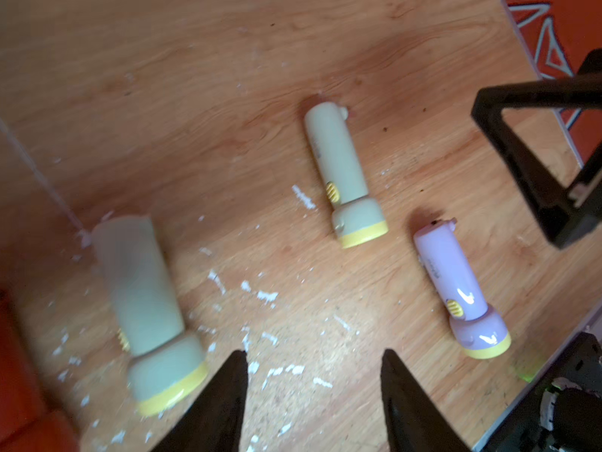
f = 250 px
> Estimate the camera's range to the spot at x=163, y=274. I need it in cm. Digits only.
18.5
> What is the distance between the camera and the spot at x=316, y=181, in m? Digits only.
0.247
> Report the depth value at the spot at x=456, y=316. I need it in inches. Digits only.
9.5
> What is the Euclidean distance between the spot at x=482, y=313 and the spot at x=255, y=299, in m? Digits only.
0.209
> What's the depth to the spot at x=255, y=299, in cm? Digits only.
22.3
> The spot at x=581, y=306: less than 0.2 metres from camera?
No
